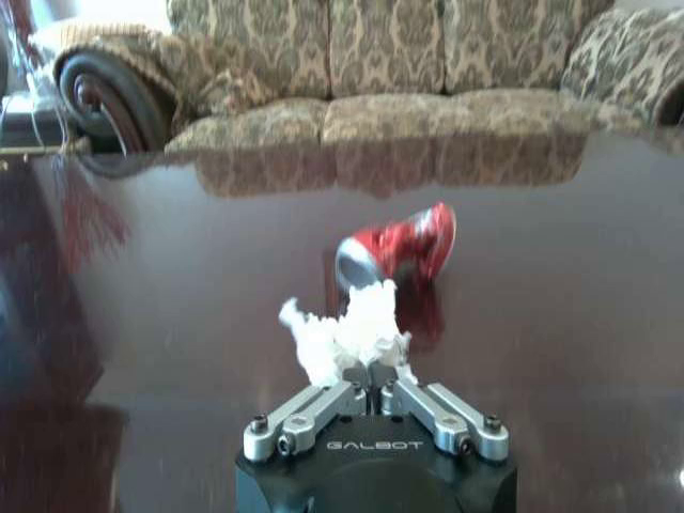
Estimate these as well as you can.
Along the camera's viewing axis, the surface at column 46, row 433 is 24.1 centimeters out.
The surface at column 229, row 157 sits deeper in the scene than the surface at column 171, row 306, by 37.8 centimeters.
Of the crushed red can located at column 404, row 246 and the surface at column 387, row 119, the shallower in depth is the crushed red can located at column 404, row 246.
